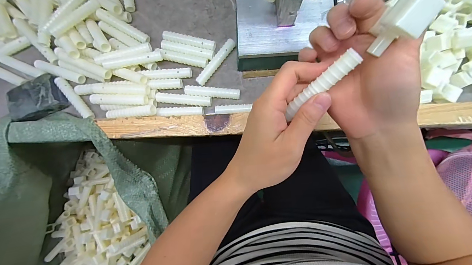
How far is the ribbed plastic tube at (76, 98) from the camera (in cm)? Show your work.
Opposite edges: (57, 77), (90, 117)
Physical size ≈ 7.7 cm
Apparent size = √((90 − 57)² + (117 − 77)²) = 52 px
Focal length ≈ 200 px
Distance from the camera = focal length × physical size / apparent size = 200 × 7.7 / 52 = 29.6 cm
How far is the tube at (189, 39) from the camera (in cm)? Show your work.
Opposite edges: (162, 34), (215, 46)
Physical size ≈ 8.3 cm
Apparent size = √((215 − 162)² + (46 − 34)²) = 54 px
Distance from the camera = focal length × physical size / apparent size = 200 × 8.3 / 54 = 30.7 cm
